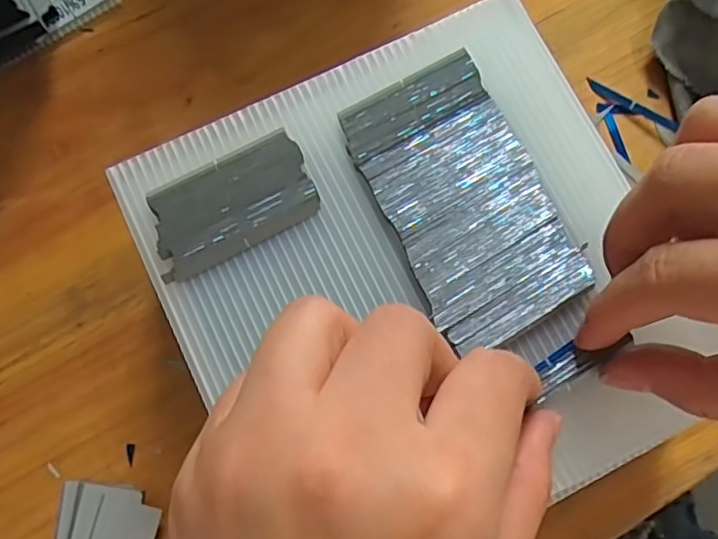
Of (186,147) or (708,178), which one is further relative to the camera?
(186,147)

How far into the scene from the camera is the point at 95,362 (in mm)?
258

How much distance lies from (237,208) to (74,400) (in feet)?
0.380

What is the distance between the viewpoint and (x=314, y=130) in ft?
0.713

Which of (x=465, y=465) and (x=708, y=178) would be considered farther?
(x=708, y=178)

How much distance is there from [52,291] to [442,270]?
0.556 ft

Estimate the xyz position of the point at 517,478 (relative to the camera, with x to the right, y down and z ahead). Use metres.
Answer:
(0.043, 0.057, 0.168)

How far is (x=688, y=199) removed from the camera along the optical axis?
6.16 inches

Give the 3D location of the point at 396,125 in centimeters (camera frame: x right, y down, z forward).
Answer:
(1.3, -5.0, 21.4)

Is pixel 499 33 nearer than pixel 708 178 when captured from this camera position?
No

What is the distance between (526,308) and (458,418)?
0.259 ft

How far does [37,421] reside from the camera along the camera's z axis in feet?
0.825

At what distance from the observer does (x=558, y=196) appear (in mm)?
215

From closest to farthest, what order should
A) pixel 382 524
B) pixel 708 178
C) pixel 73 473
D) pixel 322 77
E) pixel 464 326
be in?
pixel 382 524 < pixel 708 178 < pixel 464 326 < pixel 322 77 < pixel 73 473

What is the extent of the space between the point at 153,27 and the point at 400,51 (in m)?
0.129

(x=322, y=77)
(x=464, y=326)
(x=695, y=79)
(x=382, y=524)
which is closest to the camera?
(x=382, y=524)

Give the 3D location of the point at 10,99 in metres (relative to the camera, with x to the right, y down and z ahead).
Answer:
(-0.158, -0.077, 0.280)

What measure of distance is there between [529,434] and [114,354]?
0.173 metres

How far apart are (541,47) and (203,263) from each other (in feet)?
0.468

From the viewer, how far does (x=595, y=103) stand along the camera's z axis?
0.935 feet

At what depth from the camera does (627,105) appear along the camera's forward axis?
28.2 centimetres

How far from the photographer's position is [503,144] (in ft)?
0.692

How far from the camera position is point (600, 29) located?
0.291 metres
